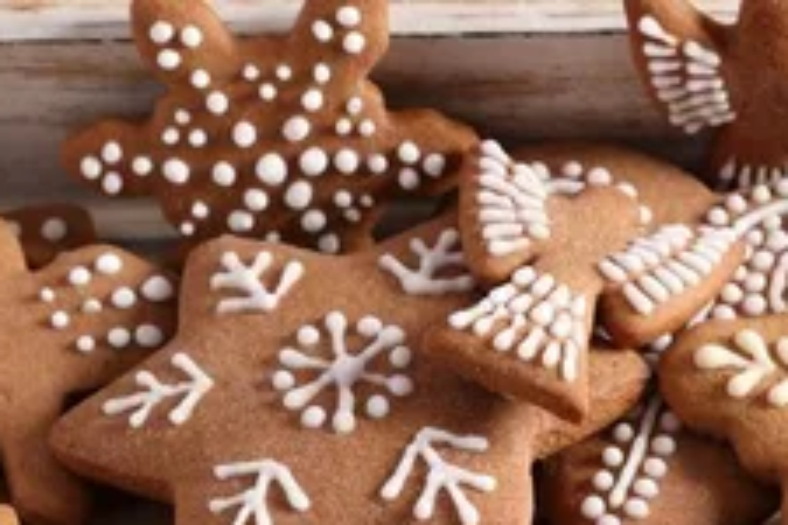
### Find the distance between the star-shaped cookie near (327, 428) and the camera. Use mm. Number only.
528

